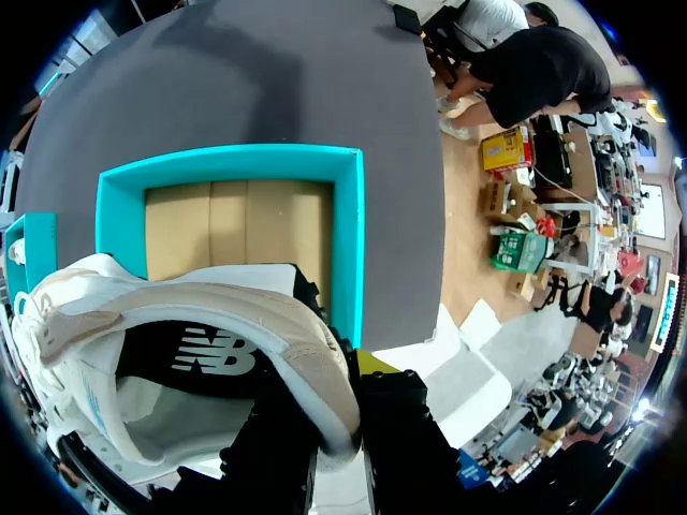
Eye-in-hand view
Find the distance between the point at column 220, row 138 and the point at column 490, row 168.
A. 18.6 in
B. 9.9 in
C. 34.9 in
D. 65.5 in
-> D
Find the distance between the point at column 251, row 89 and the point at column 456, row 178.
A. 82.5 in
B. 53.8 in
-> B
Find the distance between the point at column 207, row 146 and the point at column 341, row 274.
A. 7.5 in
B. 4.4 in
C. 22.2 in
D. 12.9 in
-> D
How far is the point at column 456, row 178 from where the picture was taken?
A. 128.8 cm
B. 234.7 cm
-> A
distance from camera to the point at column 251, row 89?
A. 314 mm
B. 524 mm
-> A
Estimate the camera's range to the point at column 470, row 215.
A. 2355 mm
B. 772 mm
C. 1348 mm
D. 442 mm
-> C
